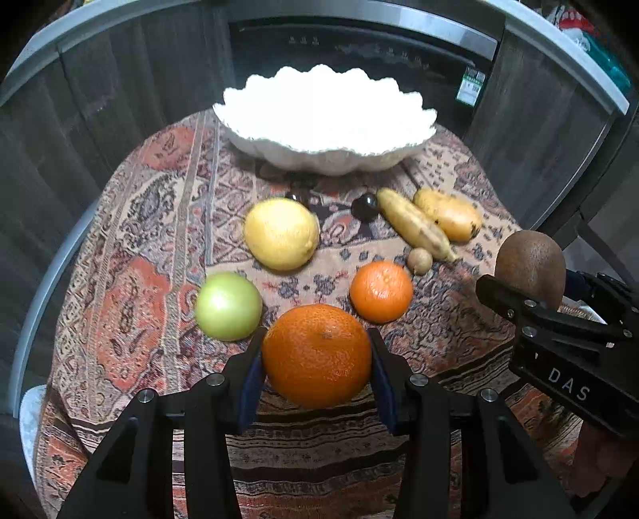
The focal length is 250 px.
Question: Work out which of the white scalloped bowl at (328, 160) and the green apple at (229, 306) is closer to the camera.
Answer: The nearer one is the green apple.

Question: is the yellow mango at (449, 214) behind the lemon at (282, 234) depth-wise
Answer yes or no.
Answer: yes

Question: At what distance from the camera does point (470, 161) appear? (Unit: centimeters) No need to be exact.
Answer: It's about 31 cm away.

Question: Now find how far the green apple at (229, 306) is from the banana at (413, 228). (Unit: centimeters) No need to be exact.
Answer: ~17 cm

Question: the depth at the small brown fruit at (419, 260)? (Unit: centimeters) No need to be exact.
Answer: The camera is 20 cm from the small brown fruit at (419, 260).

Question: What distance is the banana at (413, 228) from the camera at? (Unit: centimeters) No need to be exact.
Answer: That's 21 cm.

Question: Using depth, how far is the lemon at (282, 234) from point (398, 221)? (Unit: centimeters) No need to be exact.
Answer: Best guess: 11 cm.

